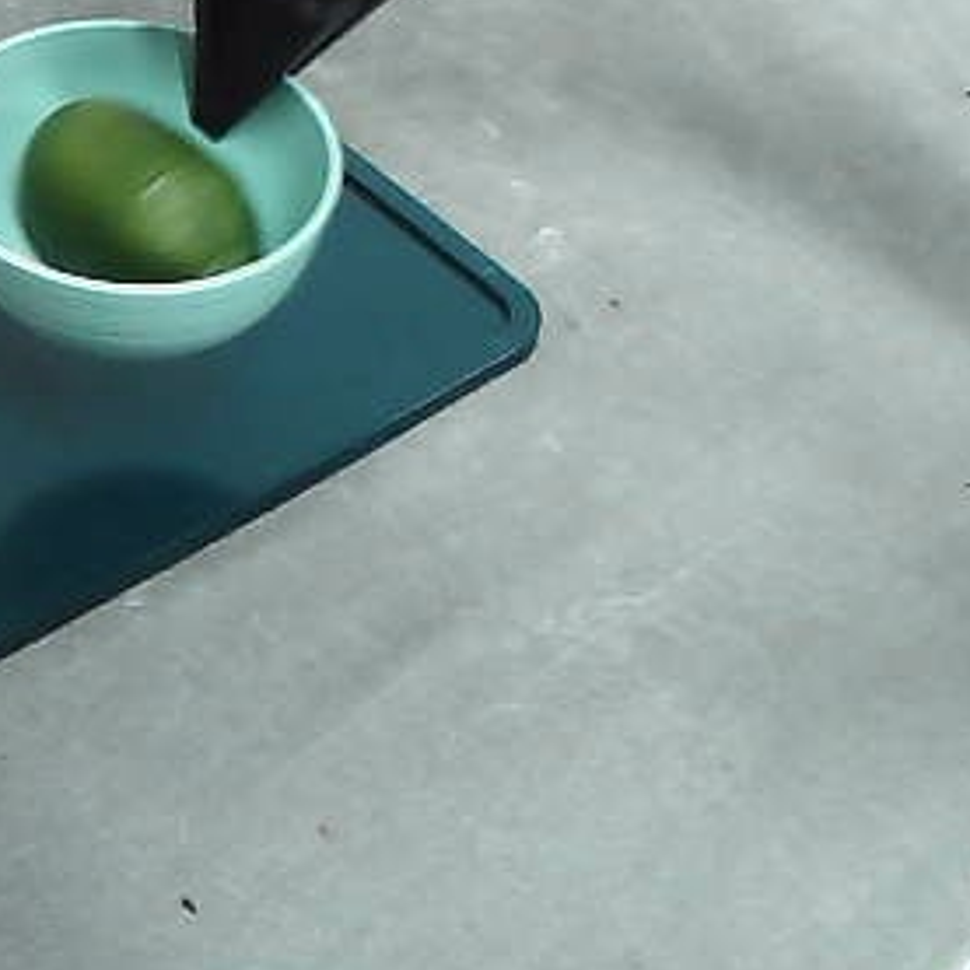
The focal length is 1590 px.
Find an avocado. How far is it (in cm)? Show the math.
Pixel: (134, 190)
Opposite edges: (19, 190), (243, 190)
Apparent span = 243 - 19 = 224 px
Real span ≈ 7.2 cm
Depth = focal length · real span / apparent span = 1590 · 7.2 / 224 = 51.1 cm
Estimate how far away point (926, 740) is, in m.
0.502
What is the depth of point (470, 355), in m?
0.591
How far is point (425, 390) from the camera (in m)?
0.575
